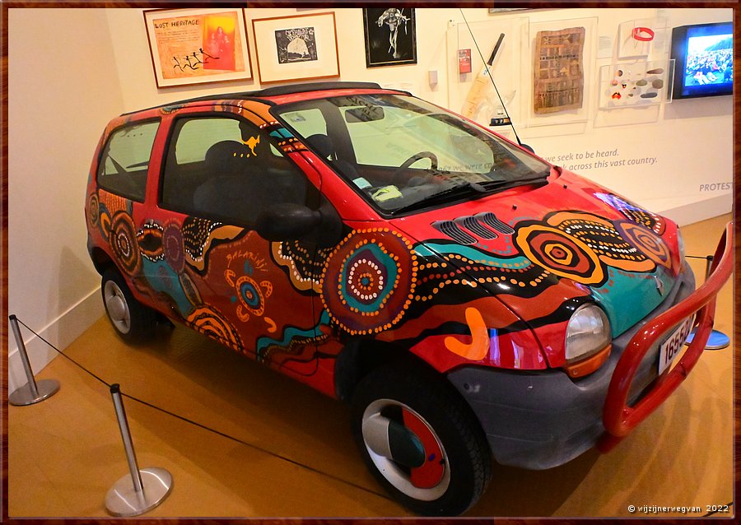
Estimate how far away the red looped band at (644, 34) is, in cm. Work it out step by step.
Edge pixels: (631, 33), (654, 35)
Real size: about 13.9 cm
Size in the image = sqrt((654 - 631)^2 + (35 - 33)^2) = 23 px
Focal length: about 520 px
Distance = focal length * real size / size in the image = 520 * 13.9 / 23 = 314.3 cm
